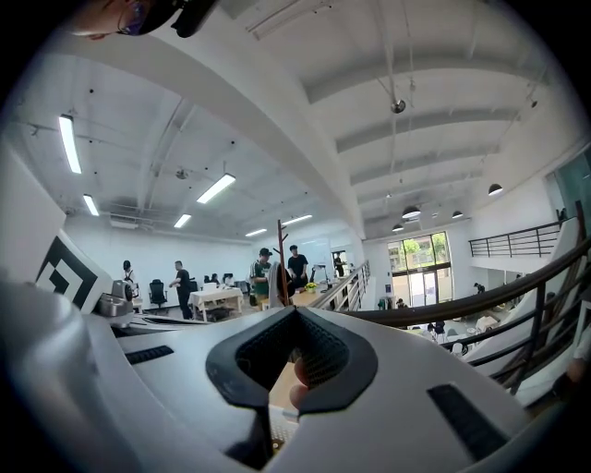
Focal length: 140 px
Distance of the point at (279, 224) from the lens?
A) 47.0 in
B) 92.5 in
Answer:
A
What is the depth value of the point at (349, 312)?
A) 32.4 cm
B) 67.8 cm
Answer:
B
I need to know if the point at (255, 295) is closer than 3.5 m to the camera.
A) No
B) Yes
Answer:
B
